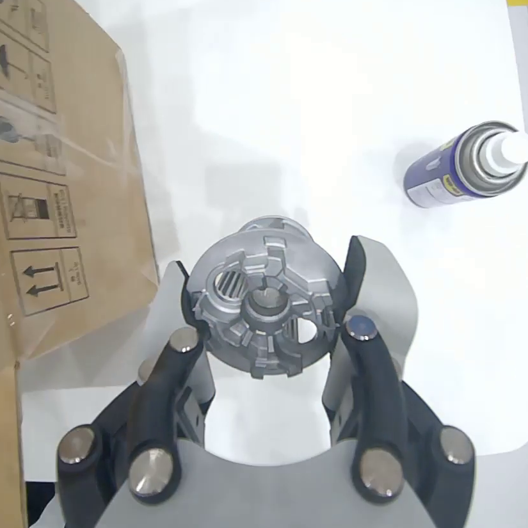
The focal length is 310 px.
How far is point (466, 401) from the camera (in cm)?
29.2
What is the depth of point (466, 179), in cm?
19.2
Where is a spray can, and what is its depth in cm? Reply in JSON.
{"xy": [461, 164], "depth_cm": 19.1}
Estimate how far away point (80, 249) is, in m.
0.20
